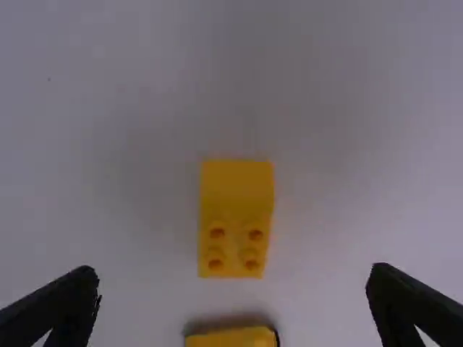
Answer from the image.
forward reach from the fingertips to the yellow block at pixel (259, 336)	2.9 cm
left or right from the jaws to the yellow block at pixel (259, 336)	right
Up or down in image to aim the gripper at the yellow block at pixel (259, 336)	down
